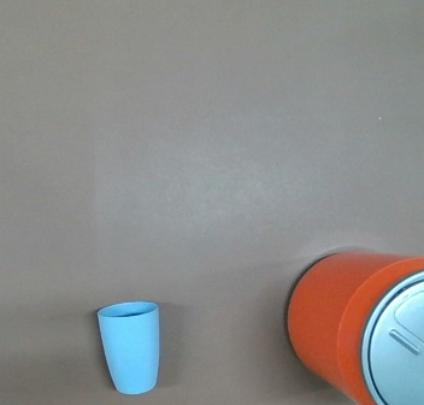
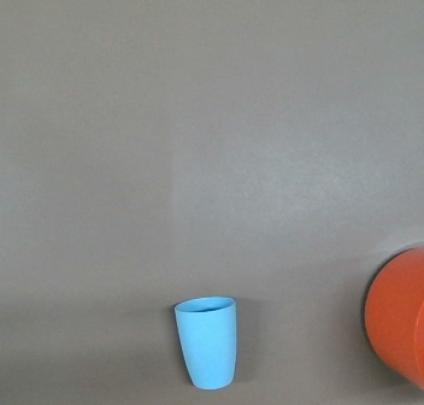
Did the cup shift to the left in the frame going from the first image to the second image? no
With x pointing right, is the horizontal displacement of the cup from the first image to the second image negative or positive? positive
